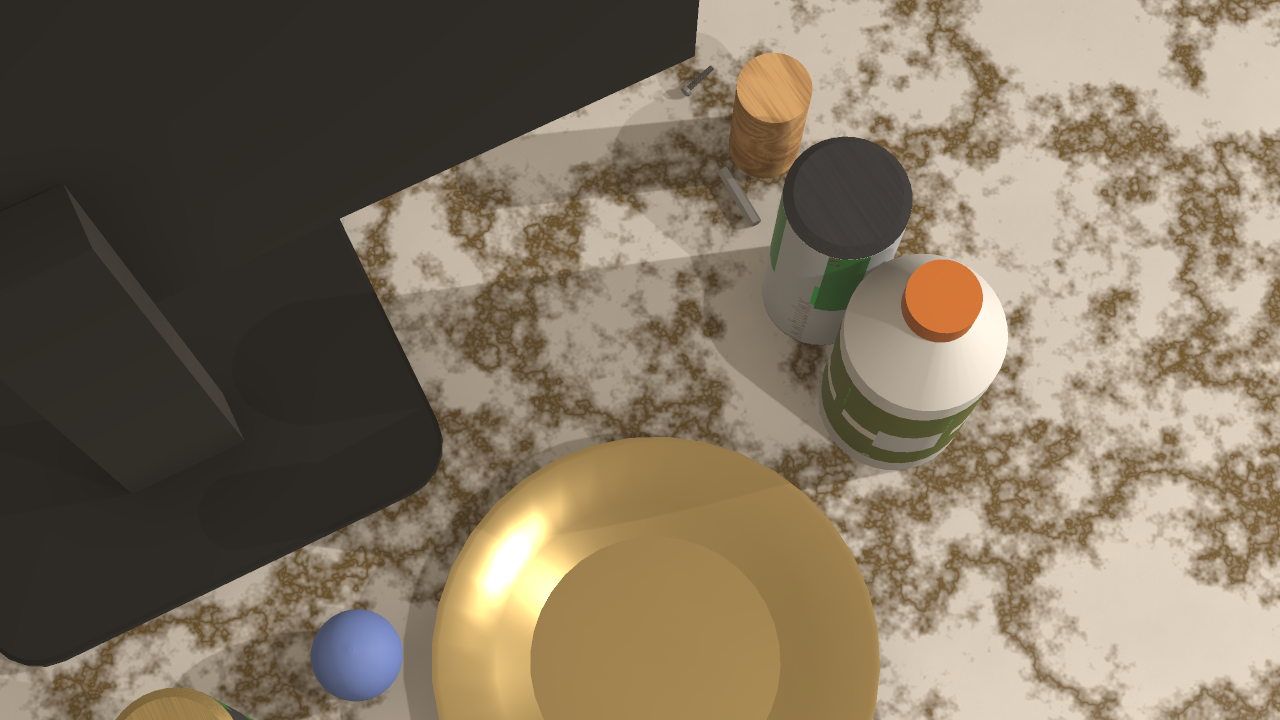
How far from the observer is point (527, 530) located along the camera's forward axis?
2.924ft

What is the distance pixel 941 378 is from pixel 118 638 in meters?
0.384

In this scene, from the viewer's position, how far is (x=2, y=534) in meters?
0.894

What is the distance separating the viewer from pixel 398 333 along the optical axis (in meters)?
0.931

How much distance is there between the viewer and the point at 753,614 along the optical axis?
893 mm

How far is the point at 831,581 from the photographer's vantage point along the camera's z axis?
34.80 inches

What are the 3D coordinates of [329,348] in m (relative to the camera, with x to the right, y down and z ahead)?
(-0.143, -0.005, 0.918)

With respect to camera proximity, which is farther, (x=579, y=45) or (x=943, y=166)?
(x=943, y=166)

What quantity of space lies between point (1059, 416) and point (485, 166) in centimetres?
29.5

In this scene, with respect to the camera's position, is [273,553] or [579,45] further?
[273,553]

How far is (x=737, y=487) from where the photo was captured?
35.24 inches

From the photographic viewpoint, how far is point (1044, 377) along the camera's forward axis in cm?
92.8

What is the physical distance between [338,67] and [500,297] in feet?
0.902

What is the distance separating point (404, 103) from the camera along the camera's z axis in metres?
0.723

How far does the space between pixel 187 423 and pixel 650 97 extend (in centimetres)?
27.6

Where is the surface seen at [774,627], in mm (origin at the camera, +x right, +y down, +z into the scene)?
(60, 119, 891)
